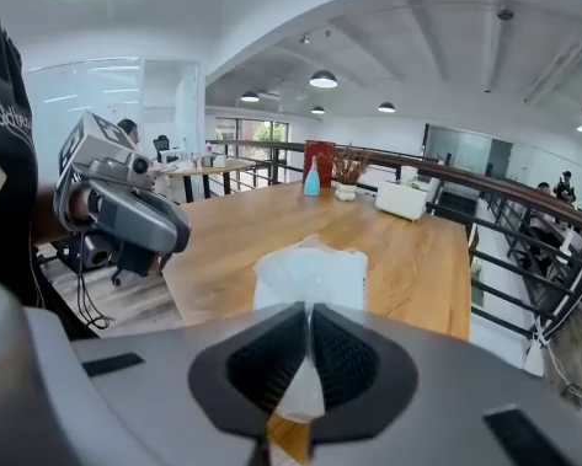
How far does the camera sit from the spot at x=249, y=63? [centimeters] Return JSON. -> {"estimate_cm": 386.6}
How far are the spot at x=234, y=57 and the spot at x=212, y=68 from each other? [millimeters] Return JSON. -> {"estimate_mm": 827}
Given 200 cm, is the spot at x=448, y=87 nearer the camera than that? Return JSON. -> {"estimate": false}
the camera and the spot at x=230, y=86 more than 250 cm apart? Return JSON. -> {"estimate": true}
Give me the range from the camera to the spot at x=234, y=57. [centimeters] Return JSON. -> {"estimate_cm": 177.0}
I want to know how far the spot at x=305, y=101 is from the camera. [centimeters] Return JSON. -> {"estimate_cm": 534.2}
